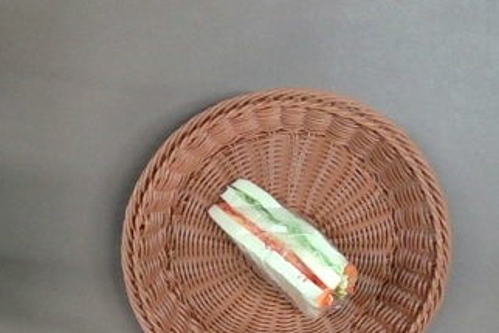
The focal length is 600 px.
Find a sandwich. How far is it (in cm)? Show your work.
Pixel: (296, 256)
Edge pixels: (259, 269), (307, 222)
Span in pixels = sqrt((307 - 259)^2 + (269 - 222)^2) = 67 px
Real span ≈ 5.6 cm
Distance = focal length * real span / span in pixels = 600 * 5.6 / 67 = 50.1 cm
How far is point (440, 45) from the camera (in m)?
0.543
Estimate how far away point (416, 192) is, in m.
0.531
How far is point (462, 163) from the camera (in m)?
0.567
